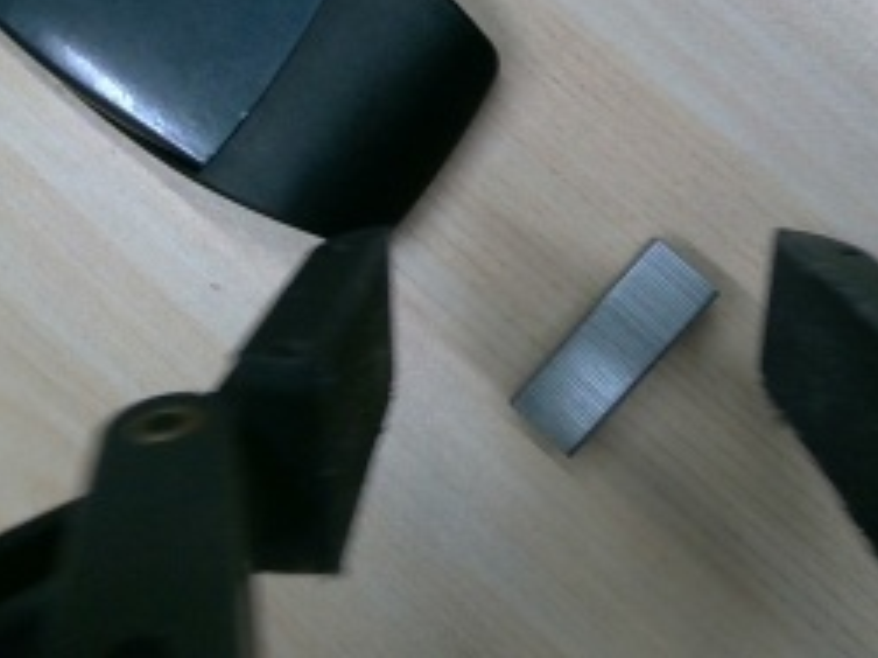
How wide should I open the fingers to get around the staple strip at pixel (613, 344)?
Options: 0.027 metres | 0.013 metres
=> 0.013 metres
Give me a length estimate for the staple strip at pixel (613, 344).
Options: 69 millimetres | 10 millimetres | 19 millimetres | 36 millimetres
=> 36 millimetres
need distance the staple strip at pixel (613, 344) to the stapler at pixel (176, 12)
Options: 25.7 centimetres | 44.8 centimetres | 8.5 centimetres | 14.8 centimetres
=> 8.5 centimetres
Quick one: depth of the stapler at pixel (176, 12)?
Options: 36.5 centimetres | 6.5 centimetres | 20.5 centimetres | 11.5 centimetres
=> 11.5 centimetres
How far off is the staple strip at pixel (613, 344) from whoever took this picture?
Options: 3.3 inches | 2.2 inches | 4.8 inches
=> 4.8 inches
